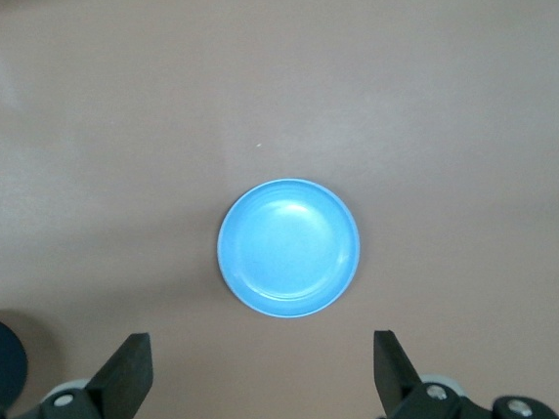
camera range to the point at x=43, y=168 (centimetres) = 54.1
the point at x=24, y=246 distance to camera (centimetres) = 54.9
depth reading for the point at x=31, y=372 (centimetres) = 56.3
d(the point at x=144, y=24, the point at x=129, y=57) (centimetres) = 5.0
